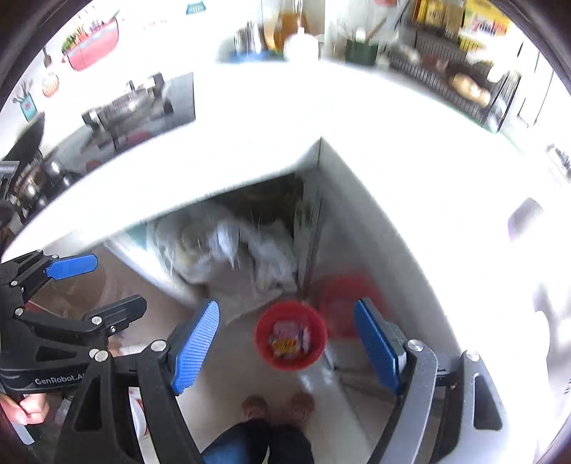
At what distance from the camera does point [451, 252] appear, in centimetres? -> 13.6 cm
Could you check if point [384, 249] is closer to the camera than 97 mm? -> no
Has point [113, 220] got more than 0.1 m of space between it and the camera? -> yes
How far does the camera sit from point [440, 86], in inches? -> 12.6 in
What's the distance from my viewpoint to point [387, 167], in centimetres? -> 18.4 cm
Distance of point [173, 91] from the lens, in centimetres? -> 31.2 cm
